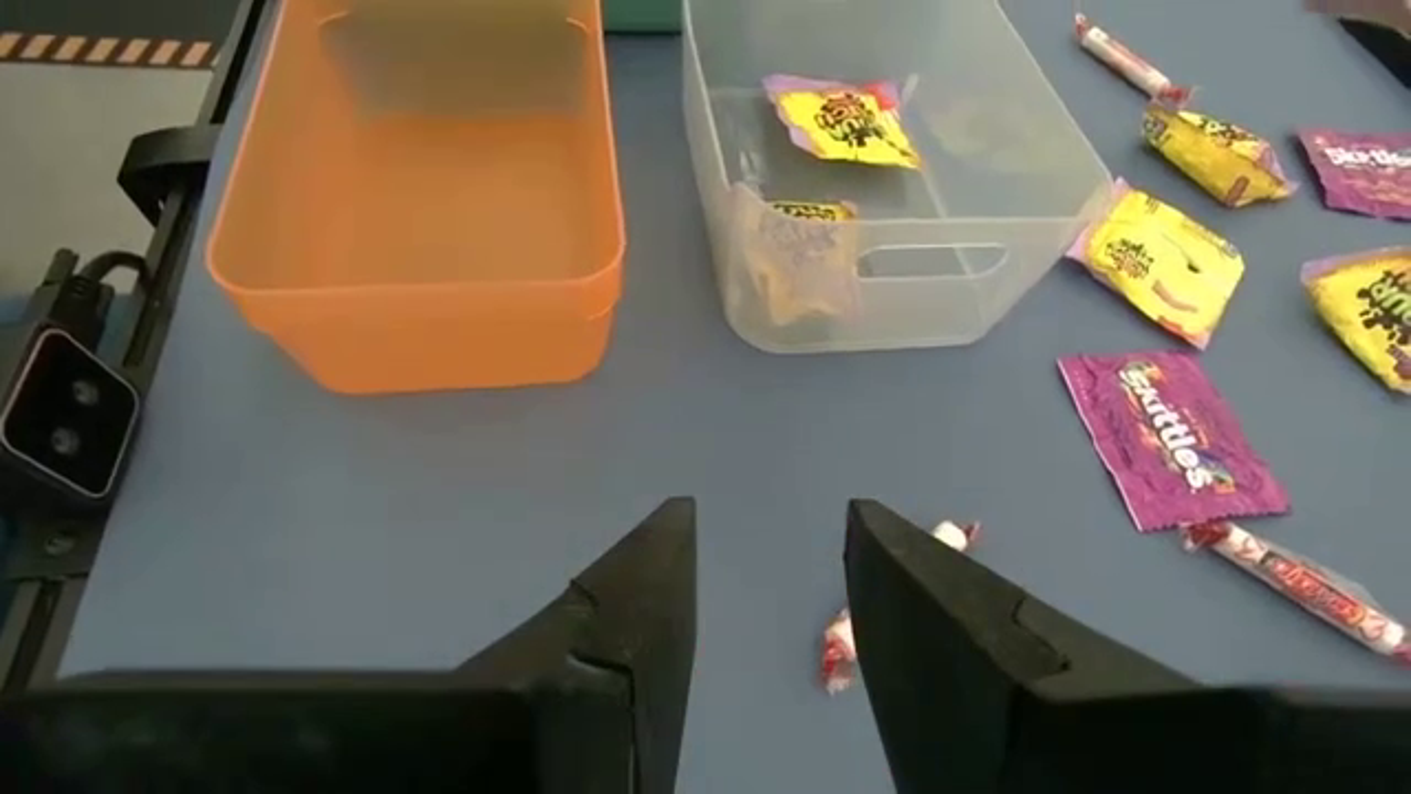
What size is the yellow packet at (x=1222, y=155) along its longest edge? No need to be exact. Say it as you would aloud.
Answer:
Eighty millimetres.
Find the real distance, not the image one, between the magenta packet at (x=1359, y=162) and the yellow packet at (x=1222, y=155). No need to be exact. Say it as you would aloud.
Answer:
One hundred seventeen millimetres.
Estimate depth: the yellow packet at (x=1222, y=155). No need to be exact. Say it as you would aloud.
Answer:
Three hundred seventy-eight millimetres.
